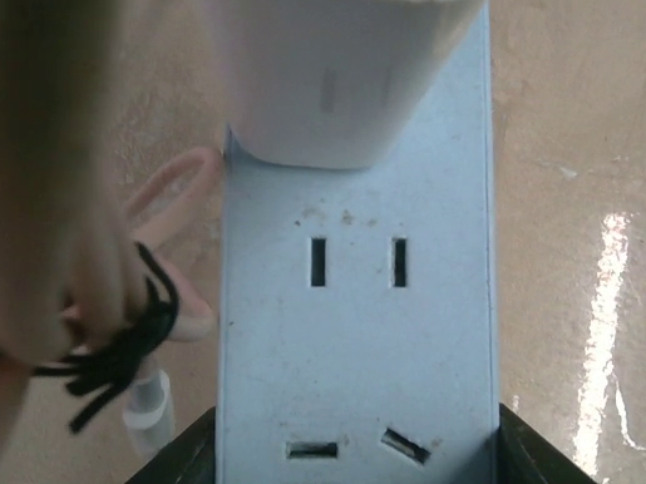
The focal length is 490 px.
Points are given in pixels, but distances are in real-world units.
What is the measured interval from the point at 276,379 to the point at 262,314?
10 millimetres

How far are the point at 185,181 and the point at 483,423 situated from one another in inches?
6.45

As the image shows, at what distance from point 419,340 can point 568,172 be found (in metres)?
0.164

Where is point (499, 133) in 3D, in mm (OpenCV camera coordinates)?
(77, -47, 211)

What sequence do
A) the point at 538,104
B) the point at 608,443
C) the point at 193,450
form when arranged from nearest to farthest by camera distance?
the point at 193,450, the point at 608,443, the point at 538,104

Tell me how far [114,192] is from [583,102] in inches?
8.16

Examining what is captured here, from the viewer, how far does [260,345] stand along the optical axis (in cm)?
7.5

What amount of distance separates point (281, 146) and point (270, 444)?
0.044 m

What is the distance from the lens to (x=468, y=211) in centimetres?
7.7

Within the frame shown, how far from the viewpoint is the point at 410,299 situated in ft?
0.247

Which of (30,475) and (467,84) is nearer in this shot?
(467,84)

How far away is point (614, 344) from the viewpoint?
180mm

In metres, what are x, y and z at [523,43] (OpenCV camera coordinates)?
(0.094, -0.093, 0.226)

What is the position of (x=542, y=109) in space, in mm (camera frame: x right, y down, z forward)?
(98, -59, 215)

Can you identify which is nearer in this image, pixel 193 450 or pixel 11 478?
pixel 193 450

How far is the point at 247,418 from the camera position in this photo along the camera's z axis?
0.243 ft

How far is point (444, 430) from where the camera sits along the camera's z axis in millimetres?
73

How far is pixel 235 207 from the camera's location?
3.10 inches

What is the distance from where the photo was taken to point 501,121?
21.3cm

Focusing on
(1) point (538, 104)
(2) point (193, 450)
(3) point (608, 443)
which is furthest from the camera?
(1) point (538, 104)

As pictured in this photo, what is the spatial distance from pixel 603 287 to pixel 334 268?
6.16 inches

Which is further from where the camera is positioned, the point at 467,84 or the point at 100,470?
the point at 100,470

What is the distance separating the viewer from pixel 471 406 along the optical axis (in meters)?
0.073
